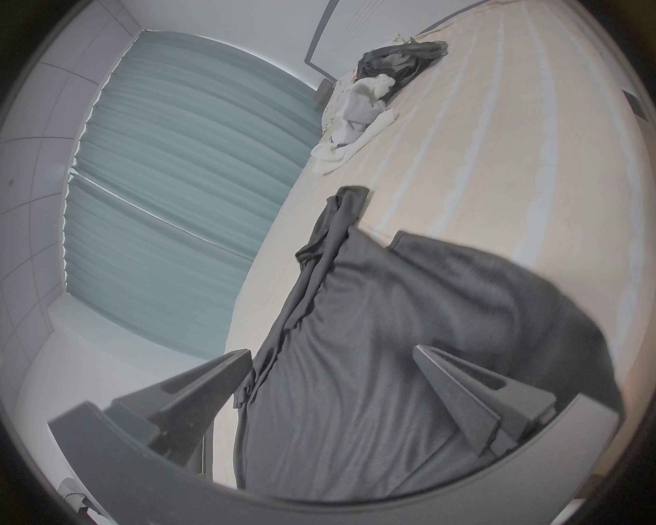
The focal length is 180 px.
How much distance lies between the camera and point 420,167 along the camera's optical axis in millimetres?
183

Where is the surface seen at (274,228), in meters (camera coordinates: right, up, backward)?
(-0.332, 0.213, -1.068)

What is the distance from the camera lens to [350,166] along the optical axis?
0.383 meters

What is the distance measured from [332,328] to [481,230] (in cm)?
17.4

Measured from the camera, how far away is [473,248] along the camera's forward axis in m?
0.101

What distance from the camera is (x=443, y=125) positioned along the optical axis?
0.166m

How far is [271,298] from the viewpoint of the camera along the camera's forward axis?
0.472 m

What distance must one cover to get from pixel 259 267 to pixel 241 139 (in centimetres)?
118.5

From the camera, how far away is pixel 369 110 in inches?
11.89

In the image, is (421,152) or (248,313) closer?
(421,152)

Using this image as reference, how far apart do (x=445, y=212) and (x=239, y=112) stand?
180.2 centimetres

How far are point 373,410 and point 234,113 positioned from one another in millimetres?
1897

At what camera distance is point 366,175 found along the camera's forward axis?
29.4 centimetres

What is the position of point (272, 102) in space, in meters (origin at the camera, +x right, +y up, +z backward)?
(-0.488, 1.412, -1.185)

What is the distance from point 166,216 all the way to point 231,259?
2.463 feet

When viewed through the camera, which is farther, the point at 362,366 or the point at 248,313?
the point at 248,313

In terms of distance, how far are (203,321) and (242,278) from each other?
766 millimetres

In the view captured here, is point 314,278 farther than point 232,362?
Yes

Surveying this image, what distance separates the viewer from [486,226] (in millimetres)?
99

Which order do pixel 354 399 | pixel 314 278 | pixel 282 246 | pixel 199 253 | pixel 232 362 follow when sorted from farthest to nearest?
pixel 199 253, pixel 282 246, pixel 314 278, pixel 354 399, pixel 232 362

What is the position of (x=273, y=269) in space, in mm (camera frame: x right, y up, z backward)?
(-186, -23, -592)

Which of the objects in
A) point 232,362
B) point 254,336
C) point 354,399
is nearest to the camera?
point 232,362

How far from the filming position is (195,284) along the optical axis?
1561mm
